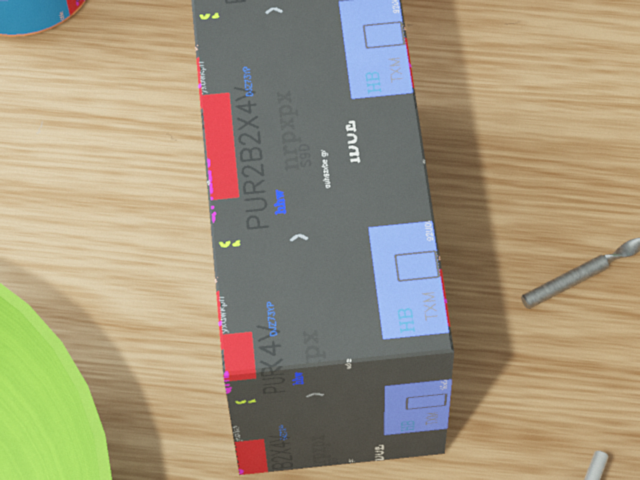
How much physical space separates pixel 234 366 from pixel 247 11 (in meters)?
0.116

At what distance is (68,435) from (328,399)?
2.92 inches

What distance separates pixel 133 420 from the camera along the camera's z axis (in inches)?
22.79

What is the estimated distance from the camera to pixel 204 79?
55.0 cm

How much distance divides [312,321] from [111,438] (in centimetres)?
9.7

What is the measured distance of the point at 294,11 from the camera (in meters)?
0.561

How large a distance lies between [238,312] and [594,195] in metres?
0.153

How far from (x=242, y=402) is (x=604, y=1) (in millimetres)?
215

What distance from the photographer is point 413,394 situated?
529 mm

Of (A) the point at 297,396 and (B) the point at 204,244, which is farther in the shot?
(B) the point at 204,244

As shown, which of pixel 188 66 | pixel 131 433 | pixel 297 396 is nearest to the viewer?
pixel 297 396

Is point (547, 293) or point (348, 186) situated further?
point (547, 293)

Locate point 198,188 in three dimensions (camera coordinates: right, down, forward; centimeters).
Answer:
(-4.0, -1.7, 61.8)

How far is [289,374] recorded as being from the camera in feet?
1.671

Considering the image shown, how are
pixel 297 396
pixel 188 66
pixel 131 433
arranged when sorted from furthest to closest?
1. pixel 188 66
2. pixel 131 433
3. pixel 297 396

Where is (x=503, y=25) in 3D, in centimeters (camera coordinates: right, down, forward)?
(6.3, -7.3, 64.6)

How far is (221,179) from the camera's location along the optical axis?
1.752 ft

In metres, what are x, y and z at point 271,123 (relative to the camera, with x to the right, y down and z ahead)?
(-0.014, -0.033, 0.543)

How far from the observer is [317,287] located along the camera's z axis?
0.517 meters

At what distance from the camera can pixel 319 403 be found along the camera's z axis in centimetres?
52.8

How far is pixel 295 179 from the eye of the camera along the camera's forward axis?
53.4 cm

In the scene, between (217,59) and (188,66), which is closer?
(217,59)

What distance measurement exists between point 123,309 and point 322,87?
0.339 ft
